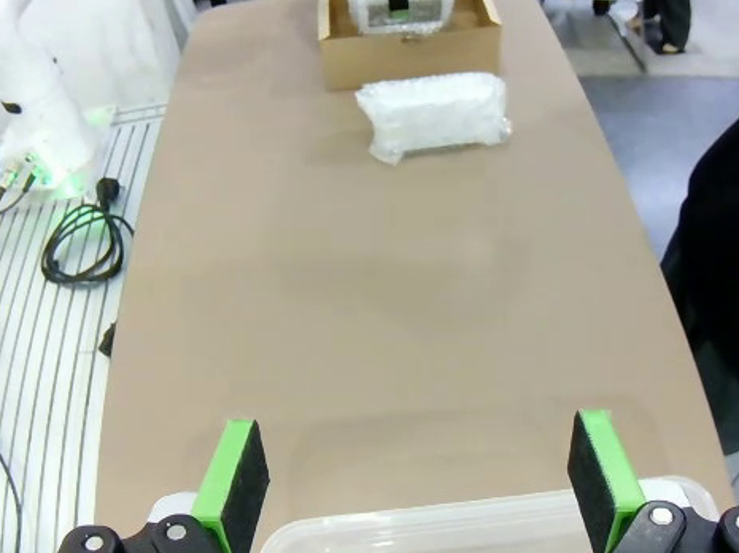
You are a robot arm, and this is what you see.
The 3D distance between the surface at 32,399 and the surface at 65,59 comes to 165.1cm.
Measured from the camera, the closer of the surface at 353,126 and the surface at 135,371 is the surface at 135,371.
The depth at the surface at 738,27 is 237.5cm.
The surface at 96,16 is at a depth of 173.6cm.
